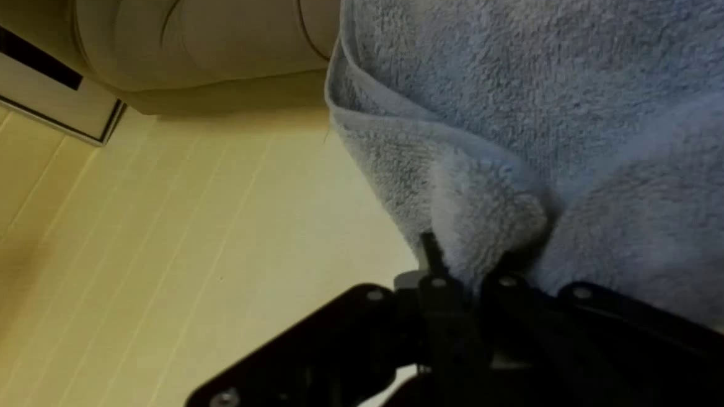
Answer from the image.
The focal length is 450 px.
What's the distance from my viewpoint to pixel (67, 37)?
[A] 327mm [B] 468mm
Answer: B
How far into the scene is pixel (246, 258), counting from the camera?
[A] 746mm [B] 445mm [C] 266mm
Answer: B
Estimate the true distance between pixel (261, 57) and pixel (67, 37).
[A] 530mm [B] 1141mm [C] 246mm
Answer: C
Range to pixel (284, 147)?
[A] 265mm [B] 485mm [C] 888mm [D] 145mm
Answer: B
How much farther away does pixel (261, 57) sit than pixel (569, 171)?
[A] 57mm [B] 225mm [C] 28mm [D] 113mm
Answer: B
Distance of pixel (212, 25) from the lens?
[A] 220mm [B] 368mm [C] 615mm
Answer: B
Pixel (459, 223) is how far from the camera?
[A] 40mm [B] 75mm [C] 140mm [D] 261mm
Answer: C
